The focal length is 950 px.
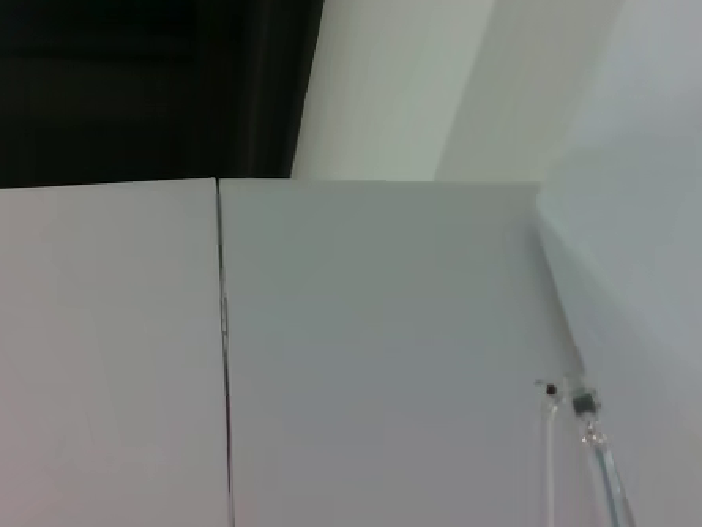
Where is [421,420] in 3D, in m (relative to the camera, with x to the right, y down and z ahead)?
(0.065, 0.144, 0.883)

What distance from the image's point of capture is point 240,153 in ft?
9.210

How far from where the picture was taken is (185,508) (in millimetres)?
820

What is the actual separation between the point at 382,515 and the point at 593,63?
1.845ft

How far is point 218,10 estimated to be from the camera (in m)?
2.754

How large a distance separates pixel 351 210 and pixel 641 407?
36.2cm

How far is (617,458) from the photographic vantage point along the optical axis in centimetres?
86.6

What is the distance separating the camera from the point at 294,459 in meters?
0.850

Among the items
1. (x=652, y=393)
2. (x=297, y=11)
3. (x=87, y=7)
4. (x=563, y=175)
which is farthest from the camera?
(x=87, y=7)

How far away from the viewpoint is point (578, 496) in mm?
863

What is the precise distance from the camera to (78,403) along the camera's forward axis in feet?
2.817

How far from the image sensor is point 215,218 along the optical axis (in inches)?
38.91

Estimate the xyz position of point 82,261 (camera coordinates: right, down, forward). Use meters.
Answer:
(-0.258, -0.003, 0.939)

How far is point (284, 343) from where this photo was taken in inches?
35.81

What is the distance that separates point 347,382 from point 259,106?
1.775 meters

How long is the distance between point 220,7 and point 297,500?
7.074 ft

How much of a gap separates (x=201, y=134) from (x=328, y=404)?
91.13 inches

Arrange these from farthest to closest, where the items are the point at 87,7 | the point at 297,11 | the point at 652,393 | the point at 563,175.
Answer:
the point at 87,7, the point at 297,11, the point at 563,175, the point at 652,393

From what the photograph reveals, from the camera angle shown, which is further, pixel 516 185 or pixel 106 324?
pixel 516 185

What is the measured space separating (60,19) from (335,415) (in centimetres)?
224.0

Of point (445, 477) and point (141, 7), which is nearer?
point (445, 477)

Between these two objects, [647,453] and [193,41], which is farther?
[193,41]

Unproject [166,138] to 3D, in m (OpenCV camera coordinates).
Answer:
(-0.593, -0.405, 3.096)
